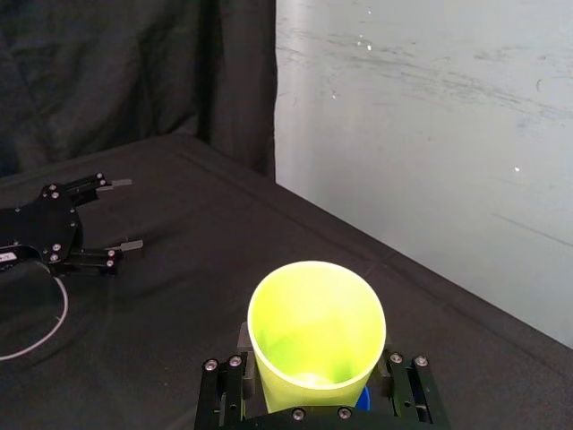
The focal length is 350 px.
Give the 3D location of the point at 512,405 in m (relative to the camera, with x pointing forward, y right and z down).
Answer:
(0.294, 0.187, 0.156)

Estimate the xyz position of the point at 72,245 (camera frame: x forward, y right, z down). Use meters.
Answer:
(0.296, -0.185, 0.021)

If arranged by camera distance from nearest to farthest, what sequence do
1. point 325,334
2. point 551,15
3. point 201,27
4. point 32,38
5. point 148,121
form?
point 325,334 < point 551,15 < point 32,38 < point 201,27 < point 148,121

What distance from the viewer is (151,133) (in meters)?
0.77

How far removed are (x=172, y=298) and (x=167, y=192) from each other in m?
0.24

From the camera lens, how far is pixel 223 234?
49.0 centimetres

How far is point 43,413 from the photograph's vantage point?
0.29 meters

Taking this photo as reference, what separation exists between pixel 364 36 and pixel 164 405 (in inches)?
26.62

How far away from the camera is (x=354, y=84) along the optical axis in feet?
2.38

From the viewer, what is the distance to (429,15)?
22.18 inches

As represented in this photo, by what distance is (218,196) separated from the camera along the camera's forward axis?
571 mm

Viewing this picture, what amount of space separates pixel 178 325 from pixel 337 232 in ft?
0.79

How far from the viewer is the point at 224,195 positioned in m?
0.57

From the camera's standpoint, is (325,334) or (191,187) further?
(191,187)

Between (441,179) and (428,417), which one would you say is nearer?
(428,417)

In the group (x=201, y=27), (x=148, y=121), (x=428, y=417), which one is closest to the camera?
(x=428, y=417)

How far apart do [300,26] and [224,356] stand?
72.4 centimetres

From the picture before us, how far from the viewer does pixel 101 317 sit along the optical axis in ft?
1.23

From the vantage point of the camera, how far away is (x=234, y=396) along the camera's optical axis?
0.14m

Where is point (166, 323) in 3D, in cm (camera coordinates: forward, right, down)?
(36.7, -12.8, 10.8)

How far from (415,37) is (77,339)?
65.3 cm

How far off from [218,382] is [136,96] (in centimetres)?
69.2

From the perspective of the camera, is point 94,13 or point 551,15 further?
point 94,13
